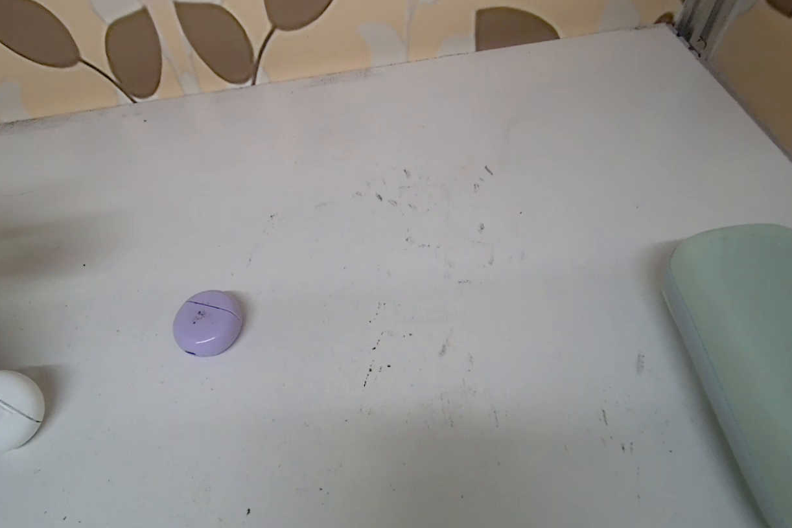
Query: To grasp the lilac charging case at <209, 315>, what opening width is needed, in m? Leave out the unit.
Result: 0.048
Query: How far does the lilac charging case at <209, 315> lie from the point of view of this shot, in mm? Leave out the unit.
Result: 309
